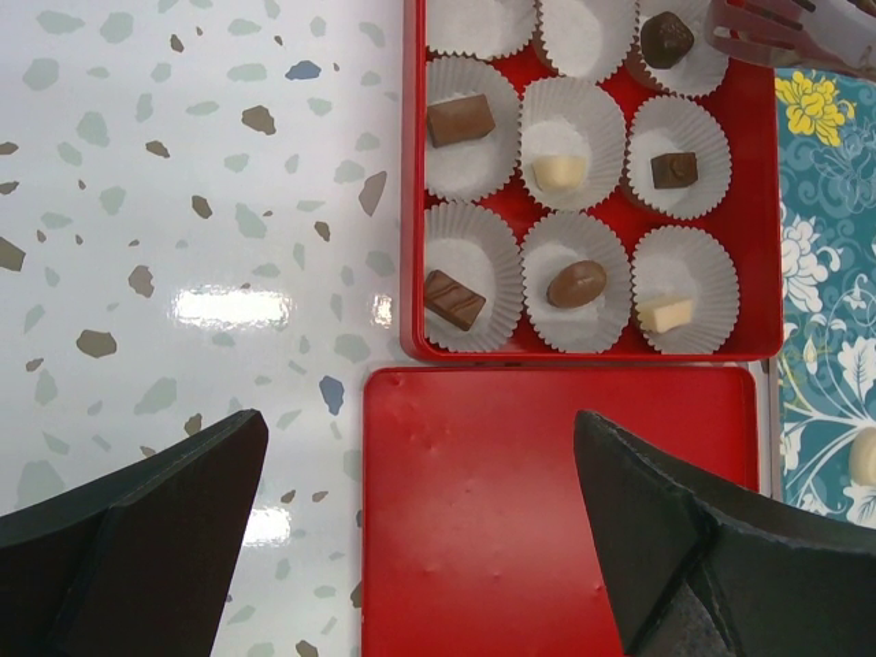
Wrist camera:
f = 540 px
Does moving the dark cube seen at [671, 170] to the image centre require increasing its x-coordinate?
(A) no
(B) yes
Answer: A
Someone faces the lens and wants the brown bar seen at [460, 121]. Starting from the dark cube seen at [671, 170], which way should they reach, their right or left?
(A) left
(B) right
Answer: B
